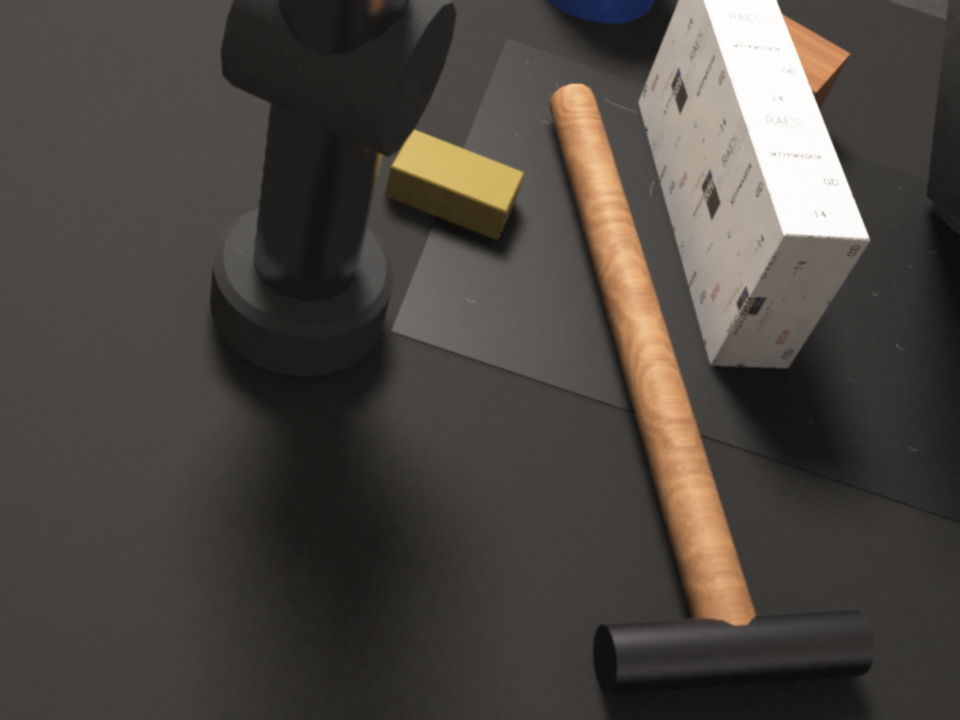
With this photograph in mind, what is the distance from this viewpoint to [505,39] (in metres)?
0.759

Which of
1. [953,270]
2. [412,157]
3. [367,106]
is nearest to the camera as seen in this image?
[367,106]

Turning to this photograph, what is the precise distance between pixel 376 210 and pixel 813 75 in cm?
25.3

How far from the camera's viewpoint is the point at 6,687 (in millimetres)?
473

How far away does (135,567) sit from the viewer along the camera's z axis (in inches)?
20.13

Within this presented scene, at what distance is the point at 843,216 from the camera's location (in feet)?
1.902

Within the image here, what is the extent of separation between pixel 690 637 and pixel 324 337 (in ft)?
0.638

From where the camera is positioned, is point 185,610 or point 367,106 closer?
point 367,106

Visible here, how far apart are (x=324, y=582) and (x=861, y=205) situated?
15.21 inches

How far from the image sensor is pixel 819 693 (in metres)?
0.541

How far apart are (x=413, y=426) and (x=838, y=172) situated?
223 mm

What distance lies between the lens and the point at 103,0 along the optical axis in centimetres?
70.7

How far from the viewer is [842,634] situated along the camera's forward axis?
52.8 cm

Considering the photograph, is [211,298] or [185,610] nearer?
[185,610]

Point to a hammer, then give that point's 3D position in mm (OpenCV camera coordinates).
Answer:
[681,476], at (86, 50, 562)

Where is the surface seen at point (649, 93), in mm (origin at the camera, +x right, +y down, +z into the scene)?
(94, -147, 730)

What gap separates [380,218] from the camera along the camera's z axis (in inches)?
25.67

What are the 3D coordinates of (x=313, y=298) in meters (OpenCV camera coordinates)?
(-0.071, -0.026, 0.564)
